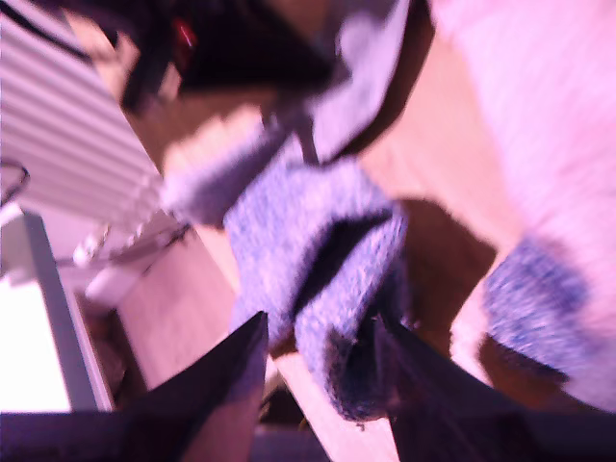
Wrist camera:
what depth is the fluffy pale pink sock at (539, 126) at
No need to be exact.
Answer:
Maybe 180 millimeters.
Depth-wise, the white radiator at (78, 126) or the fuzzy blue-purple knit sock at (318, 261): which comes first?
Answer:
Closer: the fuzzy blue-purple knit sock
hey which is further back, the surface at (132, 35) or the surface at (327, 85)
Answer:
The surface at (327, 85), I'd say.
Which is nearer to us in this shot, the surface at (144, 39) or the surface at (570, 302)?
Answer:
The closer one is the surface at (570, 302).
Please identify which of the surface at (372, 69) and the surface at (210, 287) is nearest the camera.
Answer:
That would be the surface at (372, 69).
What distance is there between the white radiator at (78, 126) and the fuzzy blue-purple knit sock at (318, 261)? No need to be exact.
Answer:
968 millimeters
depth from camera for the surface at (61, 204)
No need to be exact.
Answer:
About 1079 millimeters.
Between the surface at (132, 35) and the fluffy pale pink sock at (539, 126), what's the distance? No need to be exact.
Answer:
approx 172 millimeters
